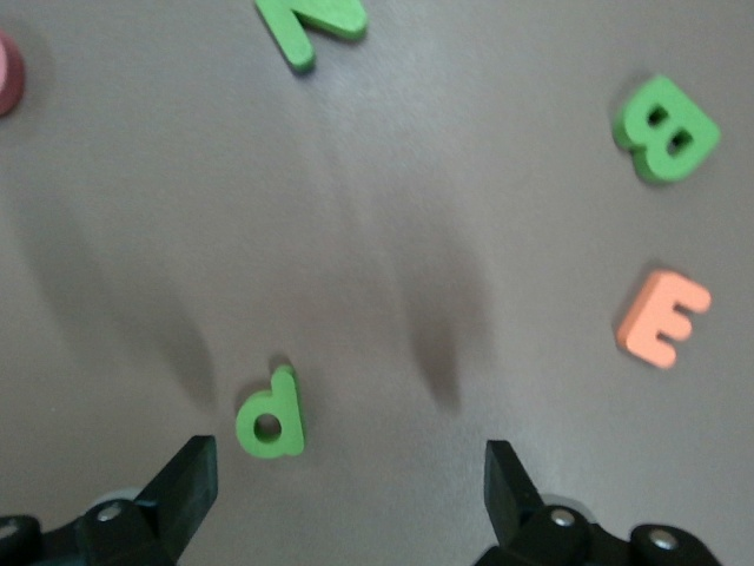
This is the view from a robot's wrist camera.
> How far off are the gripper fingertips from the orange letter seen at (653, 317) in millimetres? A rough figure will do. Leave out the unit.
120
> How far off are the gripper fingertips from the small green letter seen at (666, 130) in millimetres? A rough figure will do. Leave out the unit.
158
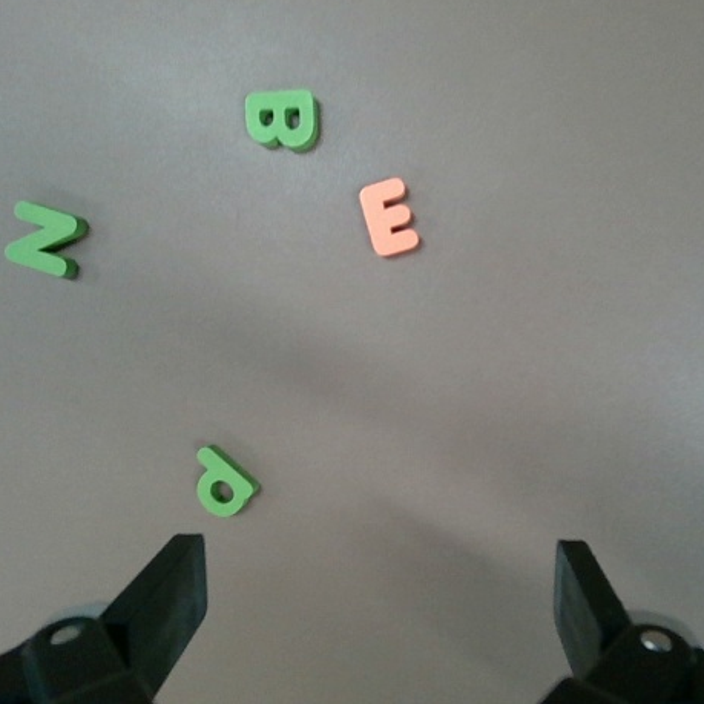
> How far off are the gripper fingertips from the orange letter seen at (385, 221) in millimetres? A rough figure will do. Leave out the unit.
153
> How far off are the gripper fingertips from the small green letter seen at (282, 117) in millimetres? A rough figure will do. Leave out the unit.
197
